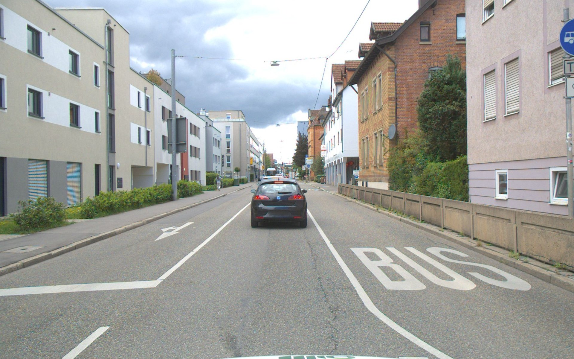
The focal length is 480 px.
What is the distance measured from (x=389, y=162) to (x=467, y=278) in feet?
65.3

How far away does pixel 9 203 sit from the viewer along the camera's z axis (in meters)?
20.8

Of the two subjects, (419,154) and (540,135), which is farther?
(419,154)

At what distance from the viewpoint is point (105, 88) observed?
3224 centimetres

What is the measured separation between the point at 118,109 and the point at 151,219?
19.5 m

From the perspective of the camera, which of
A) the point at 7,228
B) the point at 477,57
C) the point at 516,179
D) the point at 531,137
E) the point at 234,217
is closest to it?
the point at 531,137

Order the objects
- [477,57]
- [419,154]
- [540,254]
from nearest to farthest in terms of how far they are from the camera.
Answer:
[540,254] → [477,57] → [419,154]

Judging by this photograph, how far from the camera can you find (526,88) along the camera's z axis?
12214 millimetres

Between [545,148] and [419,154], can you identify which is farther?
[419,154]

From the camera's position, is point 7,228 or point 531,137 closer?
point 531,137

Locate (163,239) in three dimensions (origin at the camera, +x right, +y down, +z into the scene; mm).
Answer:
(-3376, 1570, 12675)

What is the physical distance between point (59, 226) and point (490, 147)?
43.8 ft

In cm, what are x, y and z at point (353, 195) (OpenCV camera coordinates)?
(395, 114, 3080)

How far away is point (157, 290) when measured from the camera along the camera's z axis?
22.5 ft

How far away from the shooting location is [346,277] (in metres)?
7.52

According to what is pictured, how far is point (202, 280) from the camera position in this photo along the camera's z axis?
7.25m

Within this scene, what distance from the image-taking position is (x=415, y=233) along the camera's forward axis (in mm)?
13179

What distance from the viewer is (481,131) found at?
593 inches

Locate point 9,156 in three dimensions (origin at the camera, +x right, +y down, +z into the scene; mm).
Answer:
(-12209, -830, 20891)

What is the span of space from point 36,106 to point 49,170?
10.3 ft

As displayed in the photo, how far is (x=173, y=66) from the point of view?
99.5ft

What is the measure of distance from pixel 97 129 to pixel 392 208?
20.6 metres

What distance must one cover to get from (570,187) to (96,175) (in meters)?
27.4
